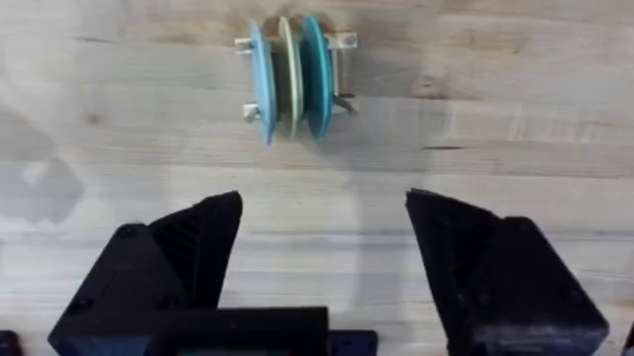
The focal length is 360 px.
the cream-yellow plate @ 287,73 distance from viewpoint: 0.305 meters
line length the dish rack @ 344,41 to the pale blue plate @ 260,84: 0.124 meters
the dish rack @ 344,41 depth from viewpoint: 0.378 meters
